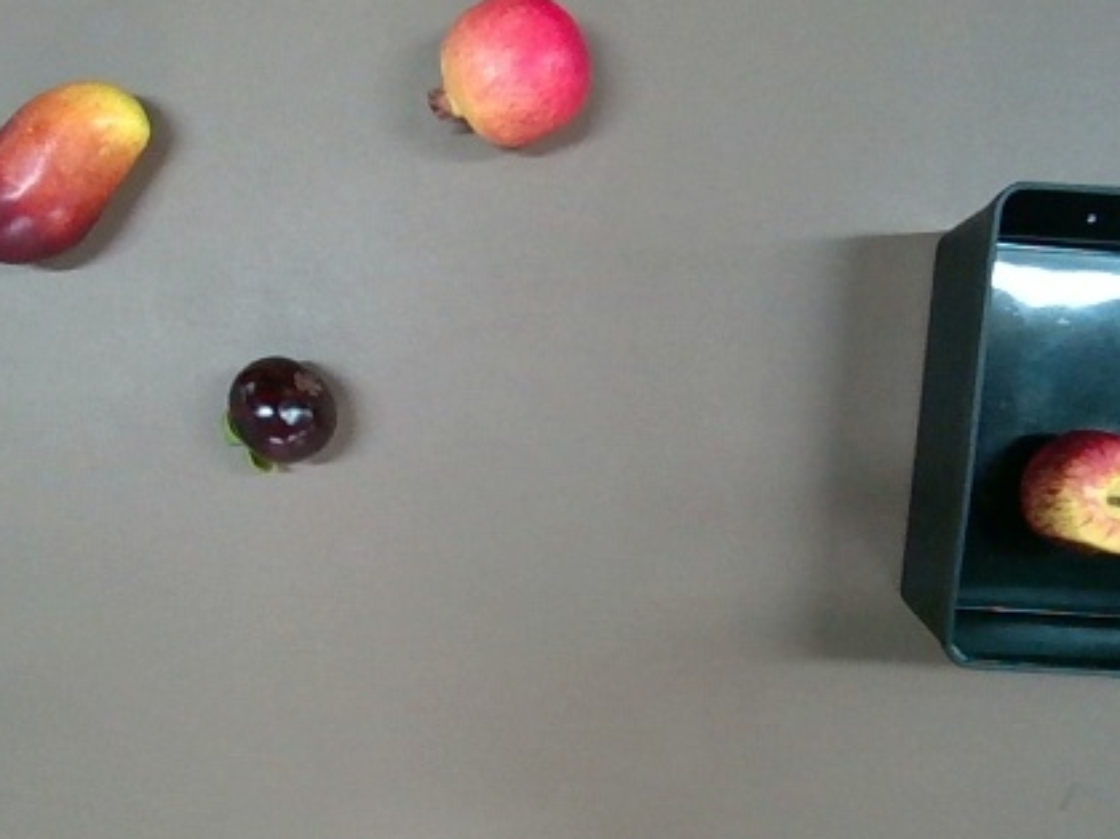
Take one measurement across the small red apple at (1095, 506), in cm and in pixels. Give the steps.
True size ≈ 6.4 cm
Opposite edges: (1085, 550), (1114, 433)
Size in the image = sqrt((1114 - 1085)^2 + (550 - 433)^2) = 121 px
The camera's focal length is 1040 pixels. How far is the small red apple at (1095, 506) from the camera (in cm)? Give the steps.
Distance from the camera = focal length * true size / size in the image = 1040 * 6.4 / 121 = 55.0 cm
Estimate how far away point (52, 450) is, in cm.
62.8
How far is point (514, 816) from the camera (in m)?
0.653
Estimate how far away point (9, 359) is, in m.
0.621
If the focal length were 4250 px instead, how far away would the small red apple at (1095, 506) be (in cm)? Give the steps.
Distance from the camera = focal length * true size / size in the image = 4250 * 6.4 / 121 = 224.8 cm
